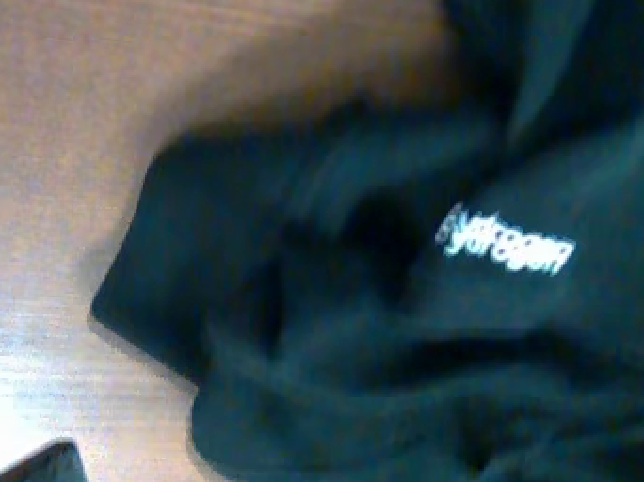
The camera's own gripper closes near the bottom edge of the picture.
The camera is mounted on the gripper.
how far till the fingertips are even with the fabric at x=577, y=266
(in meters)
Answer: about 0.115 m
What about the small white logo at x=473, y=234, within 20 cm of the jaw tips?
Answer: yes
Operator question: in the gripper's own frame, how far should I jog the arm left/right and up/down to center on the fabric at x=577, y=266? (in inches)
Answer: 2.7 in to the right and 0.9 in down
